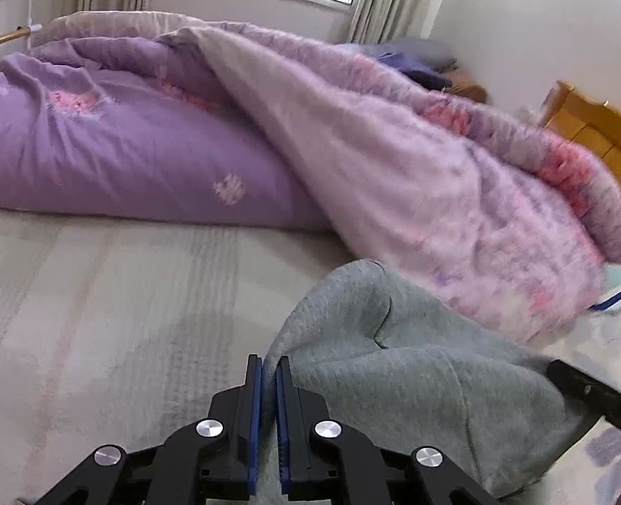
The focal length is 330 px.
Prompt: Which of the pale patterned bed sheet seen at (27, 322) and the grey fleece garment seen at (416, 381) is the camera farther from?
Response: The pale patterned bed sheet

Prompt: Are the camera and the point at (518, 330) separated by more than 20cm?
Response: Yes

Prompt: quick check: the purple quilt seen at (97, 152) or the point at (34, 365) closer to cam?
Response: The point at (34, 365)

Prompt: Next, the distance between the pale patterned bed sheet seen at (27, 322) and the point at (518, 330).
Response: 55.7cm

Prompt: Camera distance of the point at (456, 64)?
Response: 200.3cm

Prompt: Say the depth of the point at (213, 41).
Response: 41.7cm

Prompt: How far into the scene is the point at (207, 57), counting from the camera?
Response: 42.7cm

